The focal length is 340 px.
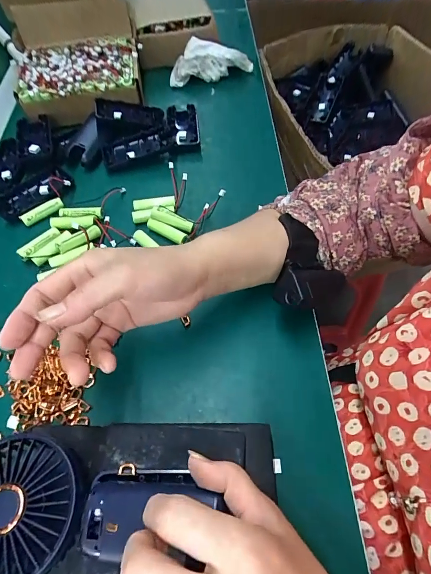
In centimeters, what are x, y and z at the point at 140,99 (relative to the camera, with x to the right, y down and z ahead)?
(-11.0, -27.5, 49.1)

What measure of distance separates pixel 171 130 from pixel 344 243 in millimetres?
298

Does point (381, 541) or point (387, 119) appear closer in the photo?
point (381, 541)

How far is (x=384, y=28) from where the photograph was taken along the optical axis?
0.685m

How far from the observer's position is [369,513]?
0.883ft

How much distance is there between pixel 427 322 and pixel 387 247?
109 mm

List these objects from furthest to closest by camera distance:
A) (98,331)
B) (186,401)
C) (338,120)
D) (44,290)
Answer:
(338,120) > (186,401) > (98,331) > (44,290)

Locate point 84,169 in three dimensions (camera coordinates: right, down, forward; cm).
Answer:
(-17.9, -15.9, 45.6)

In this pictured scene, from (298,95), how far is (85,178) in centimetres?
39.8

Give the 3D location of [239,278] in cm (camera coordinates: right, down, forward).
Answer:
(2.1, -0.7, 29.3)

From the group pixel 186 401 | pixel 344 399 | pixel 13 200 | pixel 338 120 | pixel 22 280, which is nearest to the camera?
pixel 186 401

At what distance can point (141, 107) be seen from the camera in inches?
19.34

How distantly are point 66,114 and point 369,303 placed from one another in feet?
2.533

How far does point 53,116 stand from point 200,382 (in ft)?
1.447

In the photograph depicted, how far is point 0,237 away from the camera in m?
0.400

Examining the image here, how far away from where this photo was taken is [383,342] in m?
0.260

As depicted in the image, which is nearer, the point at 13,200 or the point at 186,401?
the point at 186,401

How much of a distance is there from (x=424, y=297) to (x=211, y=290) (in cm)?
16.0

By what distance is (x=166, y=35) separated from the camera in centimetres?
54.0

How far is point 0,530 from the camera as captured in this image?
0.675 feet

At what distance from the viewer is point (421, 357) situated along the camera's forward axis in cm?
23.0

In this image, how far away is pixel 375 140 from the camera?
645mm
